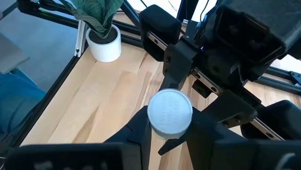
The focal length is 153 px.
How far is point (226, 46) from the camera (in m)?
0.130
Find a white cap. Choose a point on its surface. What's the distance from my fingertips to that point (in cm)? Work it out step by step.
Where the fingertips would meet: at (168, 111), depth ≈ 10.9 cm
White cap: at (170, 112), depth ≈ 8.6 cm
Ahead = object depth - fingertip depth = 8.6 - 10.9 = -2.3 cm
Right of the fingertips ≈ -0.1 cm
Down from the fingertips ≈ -0.3 cm
Straight-line distance = √(ahead² + right² + down²) = √((-2.3)² + (-0.1)² + (-0.3)²) = 2.3 cm
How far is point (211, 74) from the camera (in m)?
0.140
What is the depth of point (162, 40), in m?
0.160
